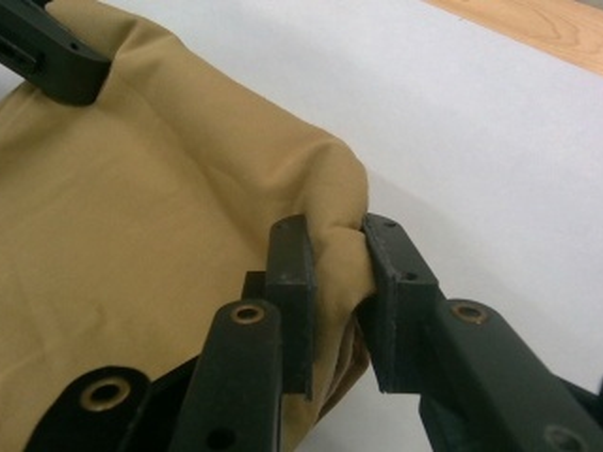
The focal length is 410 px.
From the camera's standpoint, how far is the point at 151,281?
125 millimetres

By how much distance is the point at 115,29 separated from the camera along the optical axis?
5.52 inches

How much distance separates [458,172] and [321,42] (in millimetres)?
123

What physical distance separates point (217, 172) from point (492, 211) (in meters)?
0.126

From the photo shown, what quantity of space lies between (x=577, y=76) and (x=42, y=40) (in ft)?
0.852

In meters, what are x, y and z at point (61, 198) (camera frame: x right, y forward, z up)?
(-0.085, 0.144, 0.010)

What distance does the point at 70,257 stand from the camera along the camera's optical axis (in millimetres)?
131

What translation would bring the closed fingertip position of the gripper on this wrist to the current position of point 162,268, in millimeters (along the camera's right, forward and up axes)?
(-50, 15, -7)

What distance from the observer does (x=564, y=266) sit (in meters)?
0.166

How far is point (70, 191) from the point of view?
145 mm

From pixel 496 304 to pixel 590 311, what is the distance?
34 mm

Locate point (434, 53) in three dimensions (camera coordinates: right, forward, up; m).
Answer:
(0.079, 0.243, 0.102)

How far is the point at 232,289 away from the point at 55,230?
0.068 meters

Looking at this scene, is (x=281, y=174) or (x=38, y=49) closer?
(x=281, y=174)

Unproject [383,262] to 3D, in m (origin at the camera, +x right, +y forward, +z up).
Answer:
(0.016, 0.078, -0.007)

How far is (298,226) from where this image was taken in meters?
0.094

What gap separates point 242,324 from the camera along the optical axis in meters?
0.064

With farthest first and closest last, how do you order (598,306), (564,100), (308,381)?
(564,100) > (598,306) > (308,381)

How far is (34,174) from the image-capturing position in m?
0.152

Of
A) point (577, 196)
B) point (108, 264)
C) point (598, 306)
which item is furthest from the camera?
point (577, 196)

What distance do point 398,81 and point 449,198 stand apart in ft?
0.271

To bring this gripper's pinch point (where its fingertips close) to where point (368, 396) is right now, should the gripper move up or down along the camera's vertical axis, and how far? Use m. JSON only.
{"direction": "down", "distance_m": 0.052}

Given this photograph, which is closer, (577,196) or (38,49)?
(38,49)

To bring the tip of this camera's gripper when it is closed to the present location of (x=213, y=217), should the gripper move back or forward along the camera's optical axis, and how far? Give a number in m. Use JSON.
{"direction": "forward", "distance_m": 0.021}

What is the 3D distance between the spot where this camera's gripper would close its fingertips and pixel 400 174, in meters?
0.098

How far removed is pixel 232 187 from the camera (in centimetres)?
12.0

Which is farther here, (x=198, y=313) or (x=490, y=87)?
(x=490, y=87)
